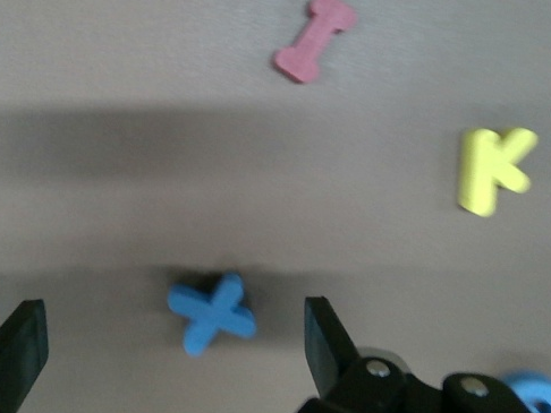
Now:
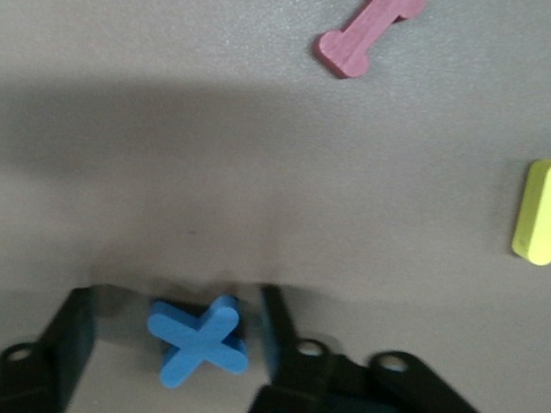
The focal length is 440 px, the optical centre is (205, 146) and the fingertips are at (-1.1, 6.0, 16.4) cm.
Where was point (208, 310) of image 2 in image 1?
[216, 286]
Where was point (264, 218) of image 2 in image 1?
[253, 206]
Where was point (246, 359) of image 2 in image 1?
[253, 324]
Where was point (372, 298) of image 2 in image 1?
[353, 261]
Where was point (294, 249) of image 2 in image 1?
[281, 228]
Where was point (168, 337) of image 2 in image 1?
[185, 312]
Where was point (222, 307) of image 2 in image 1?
[228, 282]
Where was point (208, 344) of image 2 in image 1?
[219, 315]
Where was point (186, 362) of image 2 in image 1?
[203, 332]
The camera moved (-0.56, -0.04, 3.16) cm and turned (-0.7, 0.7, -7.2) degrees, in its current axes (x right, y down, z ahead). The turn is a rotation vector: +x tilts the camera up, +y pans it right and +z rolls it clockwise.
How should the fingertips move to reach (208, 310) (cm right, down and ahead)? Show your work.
In image 1: (216, 286)
Lens distortion: small
Corrected for the turn = (216, 286) rotated by (0.7, -0.7, 7.2) degrees = (193, 280)
Shift in y = 280 - 310 = -30 px
Pixels from centre = 280 - 146 = 134 px
Depth = (focal length * move down - pixels from centre * move ahead) / shift = (440 * (-0.04) - 134 * 3.16) / (-30) = (-17.6 - 423.44) / (-30) = -441.04 / (-30) = 14.7 cm
Right of the camera = (x - centre x) * depth / focal length = (208 - 205) * 14.7 / 440 = 0.1 cm
Down from the camera = (y - centre y) * depth / focal length = (310 - 146) * 14.7 / 440 = 5.5 cm
Offset = (right, down, depth) - fingertips = (0.1, 5.5, 14.7) - (-1.1, 6.0, 16.4) = (1.2, -0.5, -1.7) cm
Between the fingers? yes
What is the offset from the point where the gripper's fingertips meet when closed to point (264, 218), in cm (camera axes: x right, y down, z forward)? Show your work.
In image 1: (253, 206)
Lens distortion: small
Corrected for the turn = (253, 206) rotated by (0.7, -0.7, 7.2) degrees = (240, 206)
Shift in x = 240 - 264 = -24 px
Pixels from centre = 240 - 205 = 35 px
Depth = (focal length * move right - pixels from centre * move ahead) / shift = (440 * (-0.56) - 35 * 3.16) / (-24) = (-246.4 - 110.6) / (-24) = -357 / (-24) = 14.9 cm
Right of the camera = (x - centre x) * depth / focal length = (264 - 205) * 14.9 / 440 = 2.0 cm
Down from the camera = (y - centre y) * depth / focal length = (218 - 146) * 14.9 / 440 = 2.4 cm
Offset = (right, down, depth) - fingertips = (2.0, 2.4, 14.9) - (-1.1, 6.0, 16.4) = (3.1, -3.6, -1.5) cm
Between the fingers? no
